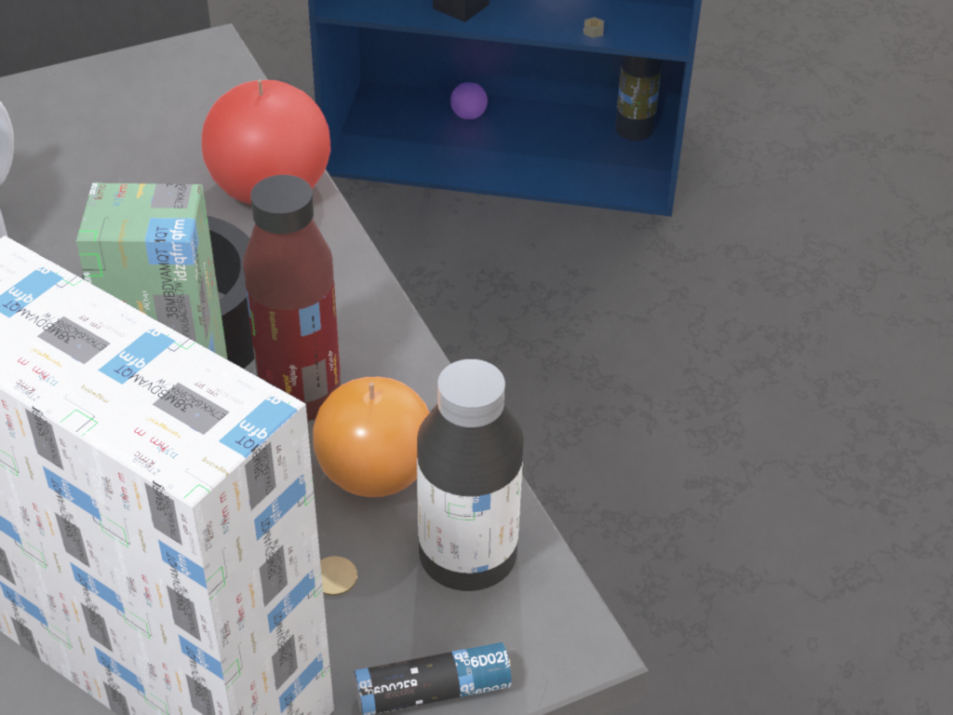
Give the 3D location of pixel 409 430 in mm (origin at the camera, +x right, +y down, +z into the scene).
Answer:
(-33, 36, 754)

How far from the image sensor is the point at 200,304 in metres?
0.66

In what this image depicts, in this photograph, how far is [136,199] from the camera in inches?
25.54

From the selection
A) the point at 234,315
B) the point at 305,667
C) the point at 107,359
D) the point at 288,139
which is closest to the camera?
the point at 107,359

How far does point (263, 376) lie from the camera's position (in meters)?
0.81

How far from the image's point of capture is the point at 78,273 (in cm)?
90.4

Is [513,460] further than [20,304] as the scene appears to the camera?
Yes

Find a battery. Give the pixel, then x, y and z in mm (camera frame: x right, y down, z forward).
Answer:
(433, 679), at (-20, 146, 687)

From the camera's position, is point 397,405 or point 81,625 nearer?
point 81,625

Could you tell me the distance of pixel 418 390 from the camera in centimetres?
84.1

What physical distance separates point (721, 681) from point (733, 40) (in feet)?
4.14

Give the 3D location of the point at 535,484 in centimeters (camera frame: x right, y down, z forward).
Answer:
(7.2, 15.5, 184.7)

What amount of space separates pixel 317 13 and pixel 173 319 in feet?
4.88

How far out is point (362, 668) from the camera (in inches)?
27.29

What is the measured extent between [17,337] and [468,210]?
1663 mm

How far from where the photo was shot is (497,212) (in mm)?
2211

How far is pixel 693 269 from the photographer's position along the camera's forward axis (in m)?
2.13

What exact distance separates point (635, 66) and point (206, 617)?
1.78m
